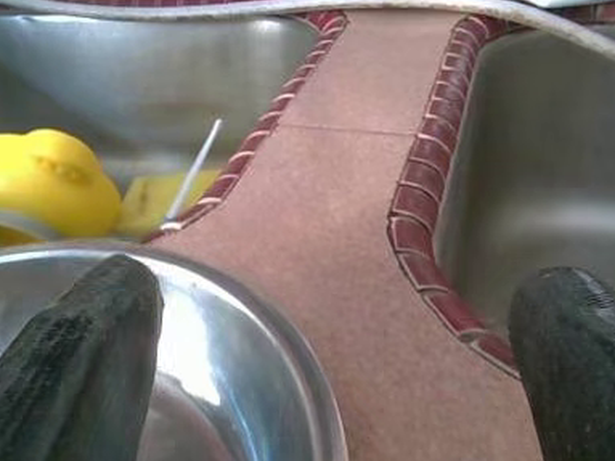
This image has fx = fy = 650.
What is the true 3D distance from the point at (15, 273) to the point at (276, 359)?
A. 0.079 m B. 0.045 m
A.
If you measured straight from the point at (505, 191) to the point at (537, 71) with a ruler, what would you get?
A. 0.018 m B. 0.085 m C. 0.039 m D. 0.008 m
B.
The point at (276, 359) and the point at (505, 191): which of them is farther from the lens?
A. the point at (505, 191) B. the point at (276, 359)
A.
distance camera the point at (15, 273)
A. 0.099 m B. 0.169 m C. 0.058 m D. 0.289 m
B.
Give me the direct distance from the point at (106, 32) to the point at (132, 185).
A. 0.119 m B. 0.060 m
A.
